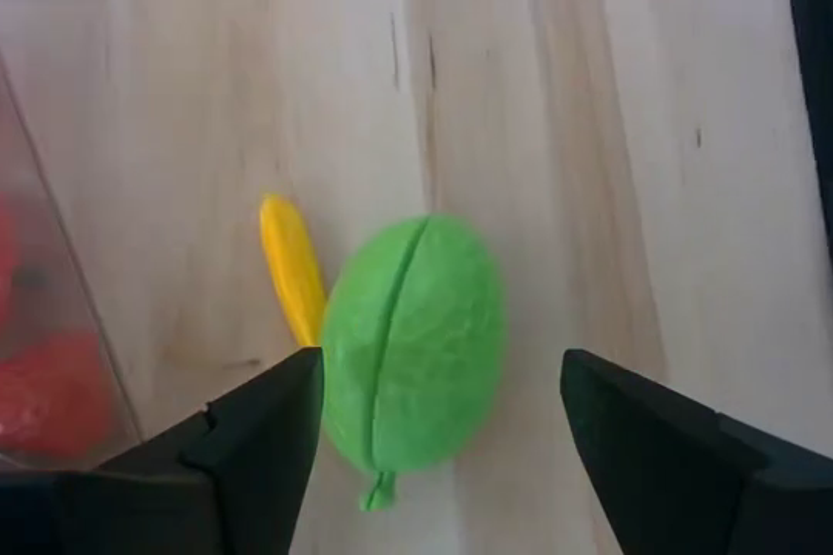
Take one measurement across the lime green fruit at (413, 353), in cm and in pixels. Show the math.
True size: about 6.3 cm
Endpoints: (411, 220), (416, 469)
Size in pixels = sqrt((416 - 411)^2 + (469 - 220)^2) = 249 px
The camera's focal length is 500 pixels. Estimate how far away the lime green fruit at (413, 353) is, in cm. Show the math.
Depth = focal length * true size / size in pixels = 500 * 6.3 / 249 = 12.7 cm
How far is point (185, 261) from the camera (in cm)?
15.8
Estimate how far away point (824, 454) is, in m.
0.168
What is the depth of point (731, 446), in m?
0.064
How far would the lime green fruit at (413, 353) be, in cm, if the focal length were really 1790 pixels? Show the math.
Depth = focal length * true size / size in pixels = 1790 * 6.3 / 249 = 45.3 cm
